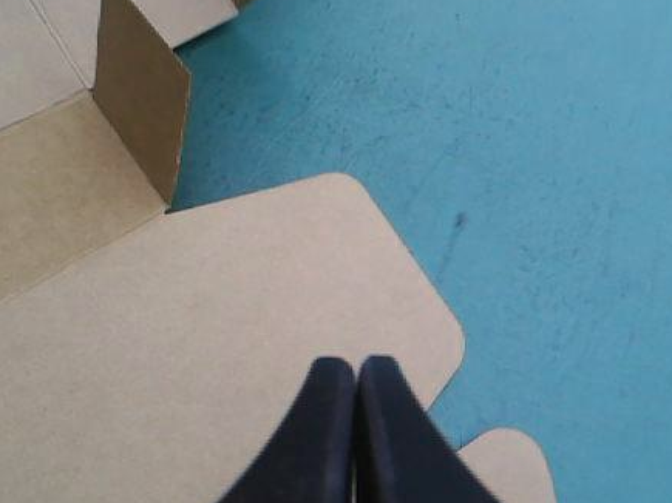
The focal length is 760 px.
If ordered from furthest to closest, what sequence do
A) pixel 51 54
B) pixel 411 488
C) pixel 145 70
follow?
pixel 51 54 → pixel 145 70 → pixel 411 488

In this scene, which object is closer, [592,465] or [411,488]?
[411,488]

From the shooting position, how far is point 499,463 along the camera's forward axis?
0.39 meters

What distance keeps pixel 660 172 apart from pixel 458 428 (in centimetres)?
20.5

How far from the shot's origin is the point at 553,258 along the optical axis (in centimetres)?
43.6

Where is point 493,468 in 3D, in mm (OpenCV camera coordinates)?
(79, 109, 391)

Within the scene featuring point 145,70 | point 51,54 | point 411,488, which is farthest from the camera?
point 51,54

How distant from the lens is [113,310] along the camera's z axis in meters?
0.40

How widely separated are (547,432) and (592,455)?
2.5 centimetres

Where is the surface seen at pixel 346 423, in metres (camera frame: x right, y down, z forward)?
(0.001, 0.022, 0.098)

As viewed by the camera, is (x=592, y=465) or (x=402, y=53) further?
(x=402, y=53)

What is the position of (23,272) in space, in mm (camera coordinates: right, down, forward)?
(-162, 11, 402)

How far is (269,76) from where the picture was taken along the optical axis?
0.47 meters

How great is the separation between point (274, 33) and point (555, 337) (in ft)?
0.82

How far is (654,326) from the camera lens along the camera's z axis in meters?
0.43

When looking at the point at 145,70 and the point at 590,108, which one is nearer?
the point at 145,70

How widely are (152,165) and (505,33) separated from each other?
0.801 ft

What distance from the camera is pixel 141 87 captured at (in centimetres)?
38.2

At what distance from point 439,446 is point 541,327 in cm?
34.4

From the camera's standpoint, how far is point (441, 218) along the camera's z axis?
44.0cm

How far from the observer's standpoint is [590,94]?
18.89 inches

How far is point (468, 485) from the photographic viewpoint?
3.30 inches

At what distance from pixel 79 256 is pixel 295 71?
0.559 ft
